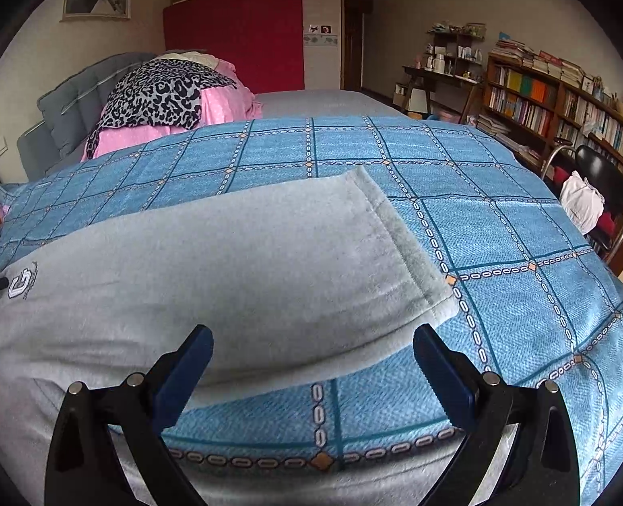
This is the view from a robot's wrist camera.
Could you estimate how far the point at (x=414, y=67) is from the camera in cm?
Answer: 226.5 centimetres.
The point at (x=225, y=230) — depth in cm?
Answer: 25.5 centimetres.
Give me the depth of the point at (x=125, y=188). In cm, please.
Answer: 36.3 centimetres.
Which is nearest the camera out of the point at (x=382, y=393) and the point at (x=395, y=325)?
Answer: The point at (x=382, y=393).
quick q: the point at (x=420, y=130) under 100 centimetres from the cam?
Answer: Yes.
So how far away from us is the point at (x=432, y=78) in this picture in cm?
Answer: 206.7 centimetres.
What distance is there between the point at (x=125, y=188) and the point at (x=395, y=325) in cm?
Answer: 49.3 centimetres.
